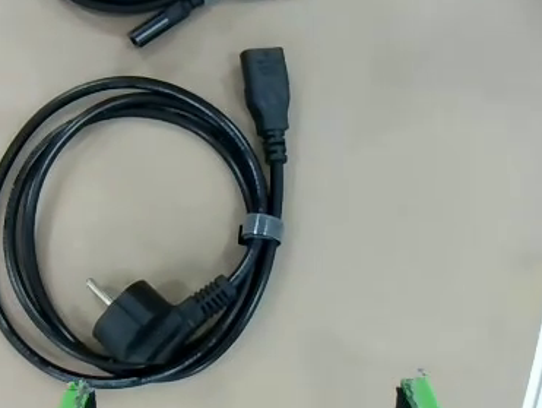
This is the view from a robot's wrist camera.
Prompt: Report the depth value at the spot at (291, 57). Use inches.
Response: about 11.4 inches

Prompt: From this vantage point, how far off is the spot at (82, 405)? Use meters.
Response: about 0.121 meters

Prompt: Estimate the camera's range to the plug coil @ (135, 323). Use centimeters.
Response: about 22.9 centimeters

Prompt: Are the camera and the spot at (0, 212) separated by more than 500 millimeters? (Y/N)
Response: N

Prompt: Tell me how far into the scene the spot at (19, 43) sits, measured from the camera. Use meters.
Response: about 0.264 meters

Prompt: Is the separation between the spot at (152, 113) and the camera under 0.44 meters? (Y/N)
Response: Y

